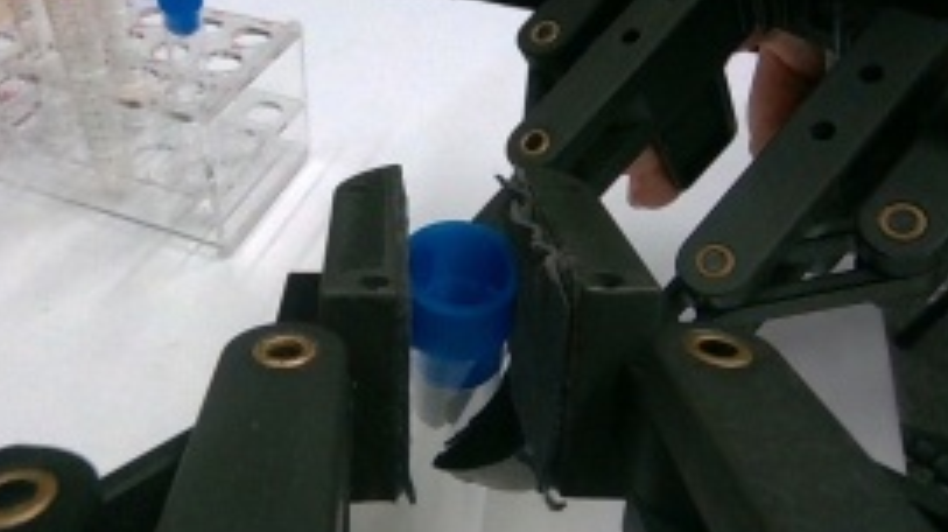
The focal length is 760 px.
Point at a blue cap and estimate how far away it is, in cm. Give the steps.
Position in the image: (463, 271)
Edges: (463, 222), (463, 386)
Span in pixels = 386 - 222 = 164 px
True span ≈ 2.1 cm
Depth = focal length · true span / span in pixels = 760 · 2.1 / 164 = 9.7 cm
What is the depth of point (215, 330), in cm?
29.2
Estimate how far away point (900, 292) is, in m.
0.100
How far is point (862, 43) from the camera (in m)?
0.110
